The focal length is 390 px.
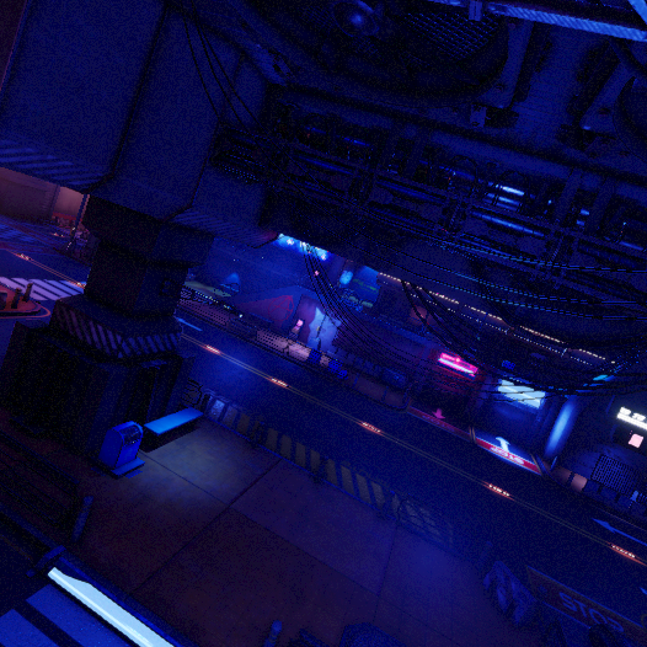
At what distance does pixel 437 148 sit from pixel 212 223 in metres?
7.60

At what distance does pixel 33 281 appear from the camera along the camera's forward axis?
26800mm

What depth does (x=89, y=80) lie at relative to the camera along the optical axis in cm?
904

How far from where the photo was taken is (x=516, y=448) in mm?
29514

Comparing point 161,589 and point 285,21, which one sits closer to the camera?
point 285,21

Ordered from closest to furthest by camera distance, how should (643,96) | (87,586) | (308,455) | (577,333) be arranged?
(643,96) < (87,586) < (577,333) < (308,455)

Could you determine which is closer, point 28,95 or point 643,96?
point 643,96

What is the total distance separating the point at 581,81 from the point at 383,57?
348 centimetres

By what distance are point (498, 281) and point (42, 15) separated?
13161 millimetres

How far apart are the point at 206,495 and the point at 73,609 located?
14.5 feet

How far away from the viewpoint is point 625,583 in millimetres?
16636

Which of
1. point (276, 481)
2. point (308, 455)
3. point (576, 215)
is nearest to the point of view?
point (576, 215)

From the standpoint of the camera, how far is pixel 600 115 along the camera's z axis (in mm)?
5150

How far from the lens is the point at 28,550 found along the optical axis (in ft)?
30.9

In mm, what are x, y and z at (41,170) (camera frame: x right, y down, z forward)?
(-6628, -3657, 9534)

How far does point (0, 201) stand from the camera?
44122 mm

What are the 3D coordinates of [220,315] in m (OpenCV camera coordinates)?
(-8.86, -0.84, 35.18)

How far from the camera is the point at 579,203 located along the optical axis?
10.6 m

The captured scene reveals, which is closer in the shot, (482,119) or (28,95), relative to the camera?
(482,119)

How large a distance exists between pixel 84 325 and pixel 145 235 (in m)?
3.63

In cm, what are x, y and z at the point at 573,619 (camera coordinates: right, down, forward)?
(846, 988, 1337)

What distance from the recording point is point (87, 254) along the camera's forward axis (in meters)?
37.3

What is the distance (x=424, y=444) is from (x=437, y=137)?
18227 millimetres
